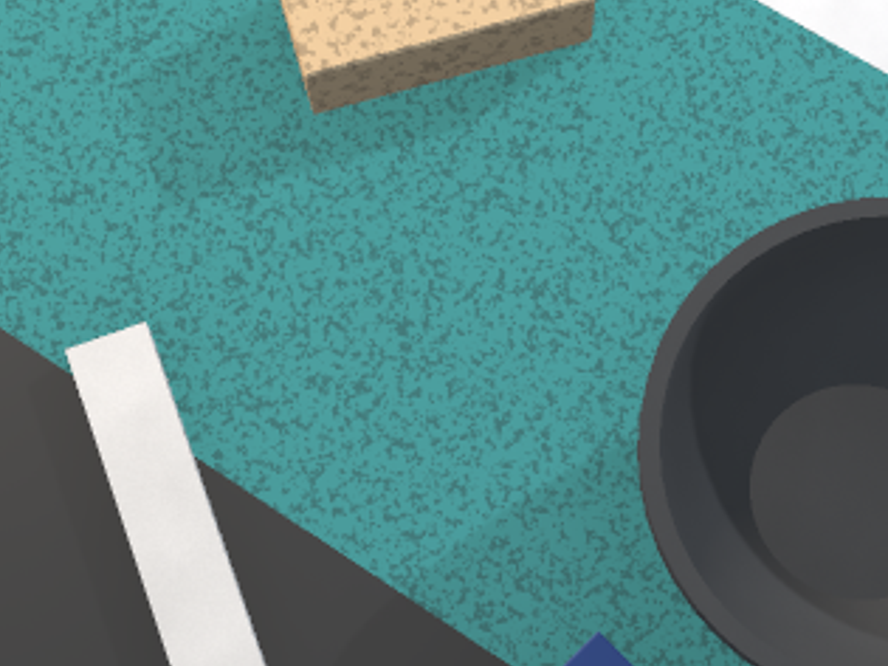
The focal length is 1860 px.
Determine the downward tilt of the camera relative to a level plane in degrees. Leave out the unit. 74
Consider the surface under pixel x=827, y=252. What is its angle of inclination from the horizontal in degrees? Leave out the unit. 76
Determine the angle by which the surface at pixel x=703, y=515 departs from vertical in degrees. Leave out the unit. 39
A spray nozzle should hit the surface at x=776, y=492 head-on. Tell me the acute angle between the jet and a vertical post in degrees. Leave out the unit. 0
